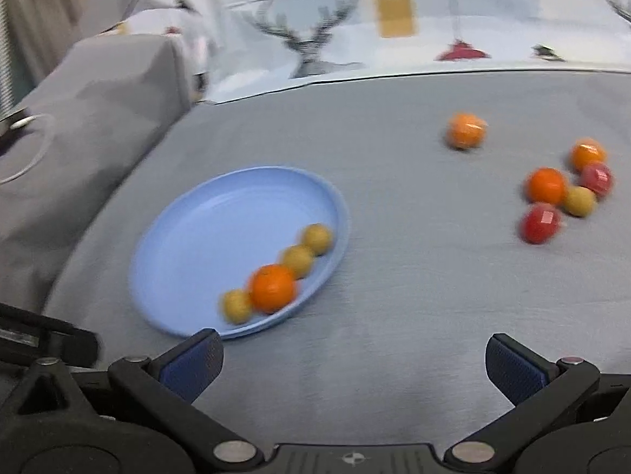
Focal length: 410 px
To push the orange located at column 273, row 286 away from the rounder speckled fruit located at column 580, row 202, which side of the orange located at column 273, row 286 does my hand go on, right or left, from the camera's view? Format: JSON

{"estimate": "right"}

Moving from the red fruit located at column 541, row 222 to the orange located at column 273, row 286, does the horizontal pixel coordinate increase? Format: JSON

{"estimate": "no"}

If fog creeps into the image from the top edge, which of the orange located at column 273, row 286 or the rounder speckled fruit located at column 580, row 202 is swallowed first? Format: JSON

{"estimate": "the rounder speckled fruit"}

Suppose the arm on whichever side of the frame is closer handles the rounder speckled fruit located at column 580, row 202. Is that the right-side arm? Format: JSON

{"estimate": "yes"}

